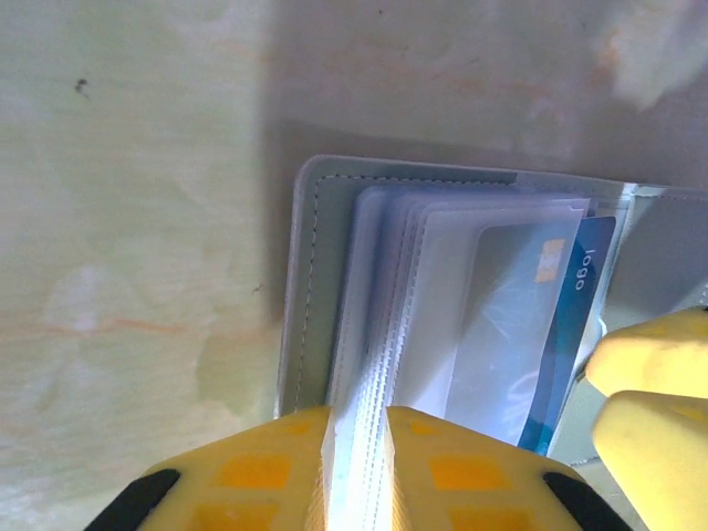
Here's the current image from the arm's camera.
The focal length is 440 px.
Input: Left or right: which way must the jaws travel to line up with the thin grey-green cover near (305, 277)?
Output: left
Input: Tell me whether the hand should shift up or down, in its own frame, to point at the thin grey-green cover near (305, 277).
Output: up
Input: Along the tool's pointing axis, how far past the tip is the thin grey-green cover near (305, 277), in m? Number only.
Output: 0.007
